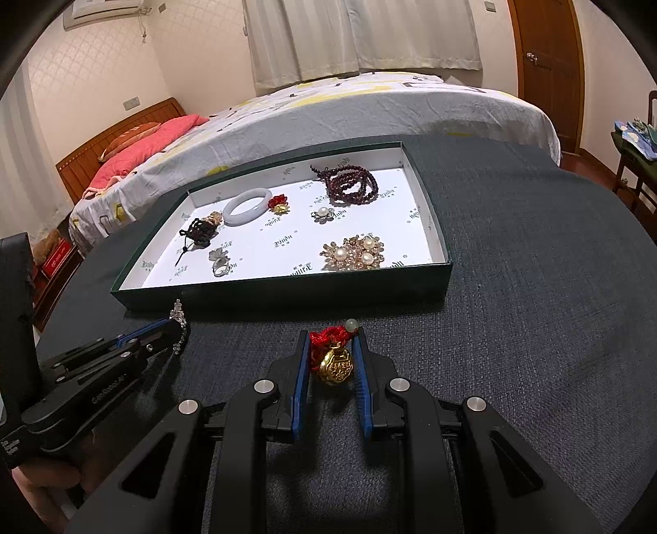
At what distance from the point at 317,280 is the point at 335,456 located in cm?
10.0

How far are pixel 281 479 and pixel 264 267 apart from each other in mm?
167

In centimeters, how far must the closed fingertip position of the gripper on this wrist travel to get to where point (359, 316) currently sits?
3.8

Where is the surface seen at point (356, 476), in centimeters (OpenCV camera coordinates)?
(1.2, 10.1, 9.6)

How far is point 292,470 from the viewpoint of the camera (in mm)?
103

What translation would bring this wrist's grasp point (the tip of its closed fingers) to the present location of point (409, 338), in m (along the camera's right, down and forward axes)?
(0.046, 0.001, 0.015)

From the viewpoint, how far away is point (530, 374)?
104 millimetres

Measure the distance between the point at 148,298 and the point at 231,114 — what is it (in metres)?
1.218

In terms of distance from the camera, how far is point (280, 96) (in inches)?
39.04

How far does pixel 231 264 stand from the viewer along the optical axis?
230 millimetres

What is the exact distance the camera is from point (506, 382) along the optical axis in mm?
107

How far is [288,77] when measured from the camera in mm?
1416

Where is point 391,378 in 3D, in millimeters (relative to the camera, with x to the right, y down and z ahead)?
(21, 36, 81)

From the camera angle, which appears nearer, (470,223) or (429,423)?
(429,423)

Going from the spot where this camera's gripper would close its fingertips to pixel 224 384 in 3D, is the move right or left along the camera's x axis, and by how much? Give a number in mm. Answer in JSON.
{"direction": "left", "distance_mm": 73}

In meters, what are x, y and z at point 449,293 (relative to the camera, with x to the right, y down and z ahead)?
(0.079, 0.012, 0.158)

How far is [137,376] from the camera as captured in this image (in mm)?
89

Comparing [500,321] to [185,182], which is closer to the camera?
[500,321]

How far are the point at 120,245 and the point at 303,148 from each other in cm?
43.6

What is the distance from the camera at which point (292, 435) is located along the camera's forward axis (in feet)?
0.202

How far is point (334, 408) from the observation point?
0.125 meters

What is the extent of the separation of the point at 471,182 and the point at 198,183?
57.8cm

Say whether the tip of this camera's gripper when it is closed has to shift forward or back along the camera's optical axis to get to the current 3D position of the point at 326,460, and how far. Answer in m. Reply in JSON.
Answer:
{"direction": "back", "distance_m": 0.024}

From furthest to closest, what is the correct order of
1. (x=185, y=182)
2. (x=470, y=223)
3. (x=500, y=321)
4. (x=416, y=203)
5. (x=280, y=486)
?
(x=185, y=182) > (x=416, y=203) > (x=470, y=223) > (x=500, y=321) > (x=280, y=486)

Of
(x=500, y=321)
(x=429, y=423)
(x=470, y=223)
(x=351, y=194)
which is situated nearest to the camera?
(x=429, y=423)

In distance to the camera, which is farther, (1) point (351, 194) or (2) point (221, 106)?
(2) point (221, 106)

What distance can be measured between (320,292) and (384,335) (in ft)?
0.156
